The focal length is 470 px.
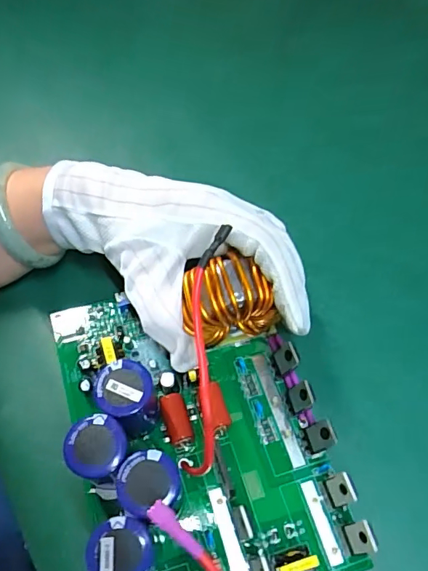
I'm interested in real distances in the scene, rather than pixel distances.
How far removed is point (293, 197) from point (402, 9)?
23.7cm

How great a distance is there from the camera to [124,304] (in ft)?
1.007

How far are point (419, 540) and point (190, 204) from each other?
8.82 inches

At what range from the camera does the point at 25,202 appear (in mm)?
292

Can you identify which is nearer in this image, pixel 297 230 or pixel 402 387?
pixel 402 387

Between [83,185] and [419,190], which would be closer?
[83,185]

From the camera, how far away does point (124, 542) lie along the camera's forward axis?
0.641ft

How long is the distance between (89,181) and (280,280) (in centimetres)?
12.8

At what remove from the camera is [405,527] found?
0.824 feet

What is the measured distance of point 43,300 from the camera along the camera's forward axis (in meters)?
0.325

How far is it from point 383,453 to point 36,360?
224mm

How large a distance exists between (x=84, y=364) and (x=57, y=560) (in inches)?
4.33

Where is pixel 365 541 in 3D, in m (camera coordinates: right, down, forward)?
(0.076, 0.128, 0.224)

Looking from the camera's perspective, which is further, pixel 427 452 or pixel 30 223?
pixel 30 223

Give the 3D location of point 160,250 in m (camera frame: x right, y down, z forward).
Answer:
(-0.030, -0.018, 0.264)

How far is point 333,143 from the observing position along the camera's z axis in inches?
15.15

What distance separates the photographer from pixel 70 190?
0.284 meters

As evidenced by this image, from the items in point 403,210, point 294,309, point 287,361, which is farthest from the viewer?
point 403,210

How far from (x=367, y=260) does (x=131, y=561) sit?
248 millimetres

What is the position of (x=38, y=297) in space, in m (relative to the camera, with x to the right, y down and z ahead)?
(-0.123, 0.010, 0.327)

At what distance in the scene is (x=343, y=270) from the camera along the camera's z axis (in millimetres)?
337

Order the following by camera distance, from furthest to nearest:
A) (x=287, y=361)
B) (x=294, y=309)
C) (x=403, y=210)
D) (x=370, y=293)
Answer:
(x=403, y=210), (x=370, y=293), (x=287, y=361), (x=294, y=309)

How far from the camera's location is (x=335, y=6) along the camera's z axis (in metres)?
0.459
